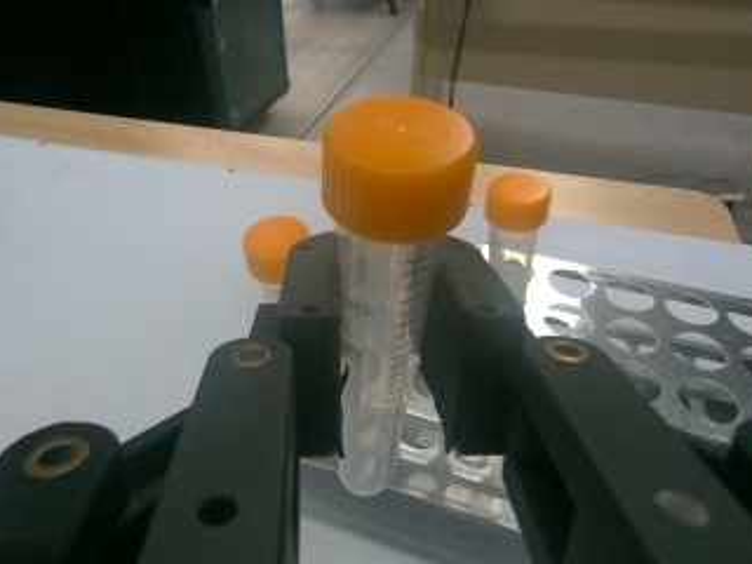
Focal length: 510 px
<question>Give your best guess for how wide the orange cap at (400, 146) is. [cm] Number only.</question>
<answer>1.8</answer>
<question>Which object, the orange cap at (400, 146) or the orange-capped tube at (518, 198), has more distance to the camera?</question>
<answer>orange-capped tube</answer>
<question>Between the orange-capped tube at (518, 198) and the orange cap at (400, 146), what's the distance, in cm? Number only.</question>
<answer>11.8</answer>
